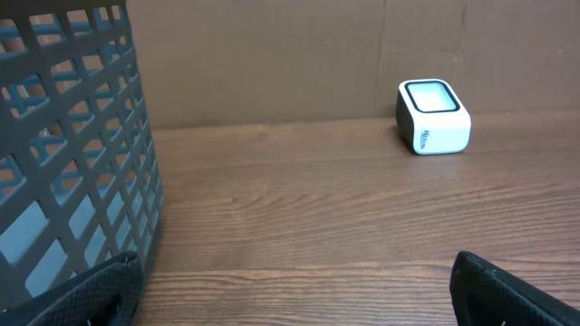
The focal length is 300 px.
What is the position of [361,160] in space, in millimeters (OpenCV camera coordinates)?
(112, -5, 471)

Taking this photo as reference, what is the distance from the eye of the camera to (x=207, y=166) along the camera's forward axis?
0.483 meters

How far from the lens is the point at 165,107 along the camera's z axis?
2.041ft

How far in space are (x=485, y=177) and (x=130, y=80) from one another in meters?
0.452

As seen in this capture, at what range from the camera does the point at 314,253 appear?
31.4 centimetres

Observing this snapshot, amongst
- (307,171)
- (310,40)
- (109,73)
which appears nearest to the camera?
(109,73)

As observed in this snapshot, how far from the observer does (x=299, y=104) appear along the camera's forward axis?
2.001 ft

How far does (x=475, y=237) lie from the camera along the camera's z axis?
31.7 centimetres

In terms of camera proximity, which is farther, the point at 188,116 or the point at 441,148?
the point at 188,116

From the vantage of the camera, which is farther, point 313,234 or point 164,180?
point 164,180

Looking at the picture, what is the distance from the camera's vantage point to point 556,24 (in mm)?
524

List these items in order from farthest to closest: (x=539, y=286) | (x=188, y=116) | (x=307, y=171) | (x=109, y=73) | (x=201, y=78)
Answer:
(x=188, y=116)
(x=201, y=78)
(x=307, y=171)
(x=539, y=286)
(x=109, y=73)

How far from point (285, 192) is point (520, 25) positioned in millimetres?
525

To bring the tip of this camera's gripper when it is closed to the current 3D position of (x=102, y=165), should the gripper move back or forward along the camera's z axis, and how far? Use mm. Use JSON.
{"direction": "forward", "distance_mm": 105}

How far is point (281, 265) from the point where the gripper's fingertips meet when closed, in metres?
0.218

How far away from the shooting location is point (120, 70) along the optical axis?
243mm

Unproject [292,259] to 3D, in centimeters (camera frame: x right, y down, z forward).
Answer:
(0.1, 10.0, 30.7)

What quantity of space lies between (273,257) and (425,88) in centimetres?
38.4

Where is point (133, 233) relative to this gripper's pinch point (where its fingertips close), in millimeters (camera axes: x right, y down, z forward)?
(-129, 24, 147)

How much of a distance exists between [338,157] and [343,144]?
4.6 centimetres

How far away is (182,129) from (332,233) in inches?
16.78

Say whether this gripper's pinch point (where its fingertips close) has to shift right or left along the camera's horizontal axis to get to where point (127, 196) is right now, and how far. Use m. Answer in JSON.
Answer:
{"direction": "left", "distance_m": 0.132}

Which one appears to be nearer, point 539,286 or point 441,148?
point 539,286

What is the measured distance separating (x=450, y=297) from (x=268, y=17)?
1.792 feet

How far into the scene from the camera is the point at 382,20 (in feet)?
1.729

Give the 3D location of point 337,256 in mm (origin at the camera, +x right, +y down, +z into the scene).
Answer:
(49, 97, 307)

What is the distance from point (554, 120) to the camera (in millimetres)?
551
